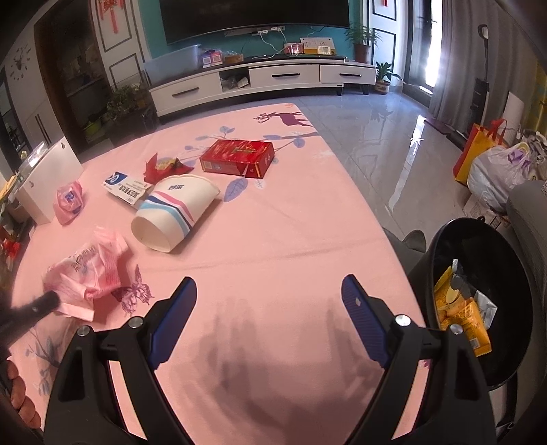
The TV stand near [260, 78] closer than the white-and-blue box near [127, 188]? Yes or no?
no

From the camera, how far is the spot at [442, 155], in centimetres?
approximately 102.3 centimetres

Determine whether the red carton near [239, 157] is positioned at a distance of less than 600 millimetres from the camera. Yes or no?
yes

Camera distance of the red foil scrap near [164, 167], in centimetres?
approximately 25.9 centimetres

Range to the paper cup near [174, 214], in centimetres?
approximately 19.0 centimetres

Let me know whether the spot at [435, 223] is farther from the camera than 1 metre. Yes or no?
no

